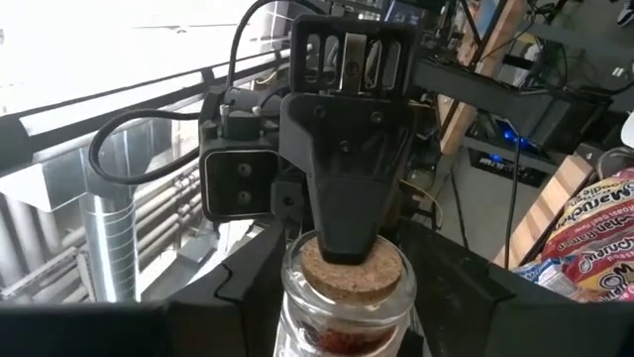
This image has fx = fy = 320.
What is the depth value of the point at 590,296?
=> 12.3 in.
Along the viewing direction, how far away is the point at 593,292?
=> It's roughly 11.9 in from the lens.
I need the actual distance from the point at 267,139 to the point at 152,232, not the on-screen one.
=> Estimated: 140.8 in.
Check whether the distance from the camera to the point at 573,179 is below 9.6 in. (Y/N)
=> N.
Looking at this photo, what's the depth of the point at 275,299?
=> It's about 3.3 in away.
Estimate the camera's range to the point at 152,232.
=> It's 129.4 in away.
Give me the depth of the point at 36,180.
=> I'd estimate 61.5 in.
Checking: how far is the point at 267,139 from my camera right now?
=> Looks like 7.3 in.
